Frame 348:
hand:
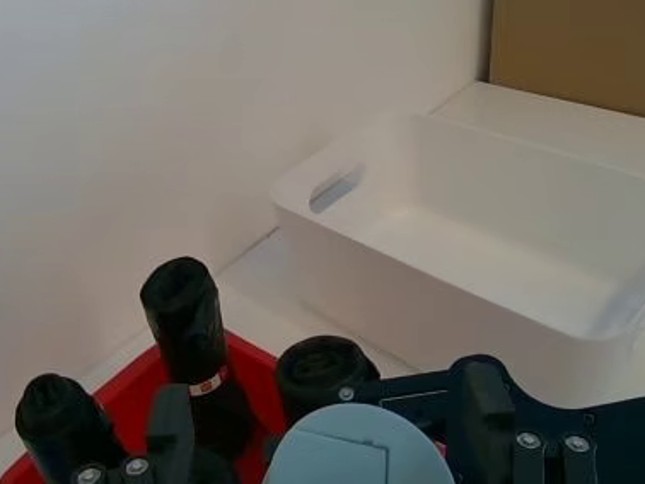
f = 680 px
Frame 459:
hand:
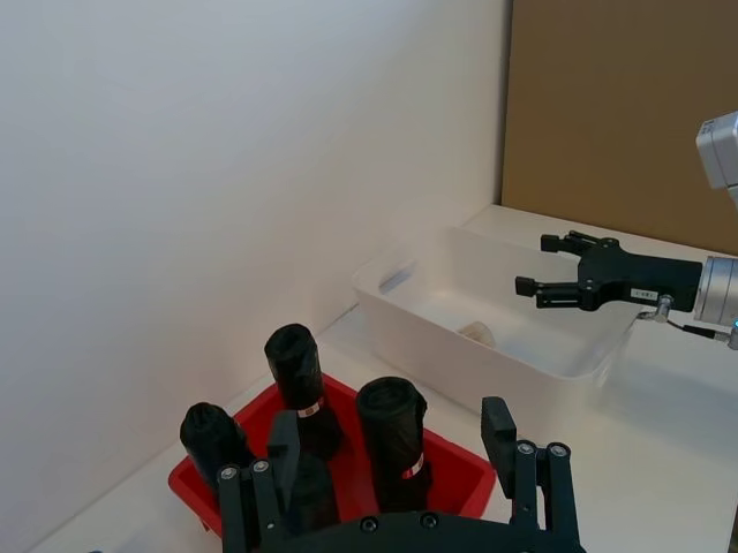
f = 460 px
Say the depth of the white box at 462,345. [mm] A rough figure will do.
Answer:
461
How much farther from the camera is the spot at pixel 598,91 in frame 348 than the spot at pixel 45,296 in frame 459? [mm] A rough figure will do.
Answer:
506
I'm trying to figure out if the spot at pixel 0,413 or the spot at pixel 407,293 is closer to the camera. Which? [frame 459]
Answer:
spot at pixel 0,413
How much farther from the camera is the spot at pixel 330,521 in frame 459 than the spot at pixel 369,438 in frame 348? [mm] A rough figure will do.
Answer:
110
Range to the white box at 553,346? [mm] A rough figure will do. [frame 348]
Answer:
425
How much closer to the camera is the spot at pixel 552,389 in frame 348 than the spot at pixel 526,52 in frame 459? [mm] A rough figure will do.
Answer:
370
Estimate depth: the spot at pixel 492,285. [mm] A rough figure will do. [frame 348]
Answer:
618
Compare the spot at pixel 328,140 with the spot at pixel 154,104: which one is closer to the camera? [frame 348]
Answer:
spot at pixel 154,104
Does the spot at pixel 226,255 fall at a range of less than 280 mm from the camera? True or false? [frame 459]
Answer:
False
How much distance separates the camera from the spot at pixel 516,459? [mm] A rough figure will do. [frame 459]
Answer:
151
